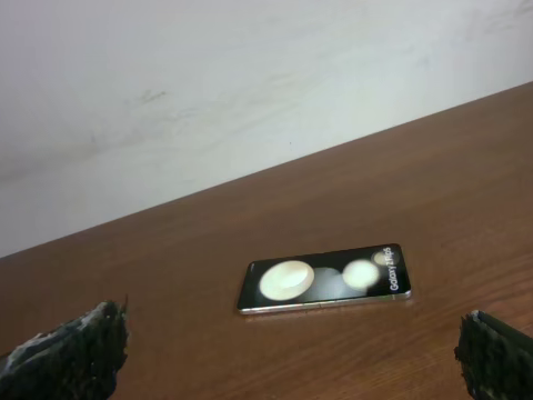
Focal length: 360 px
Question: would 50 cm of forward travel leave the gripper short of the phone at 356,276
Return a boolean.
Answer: False

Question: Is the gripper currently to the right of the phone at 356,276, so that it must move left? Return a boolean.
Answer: False

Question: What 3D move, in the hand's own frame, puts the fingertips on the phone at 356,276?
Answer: Right by 5.6 cm, down by 14.5 cm, forward by 20.8 cm

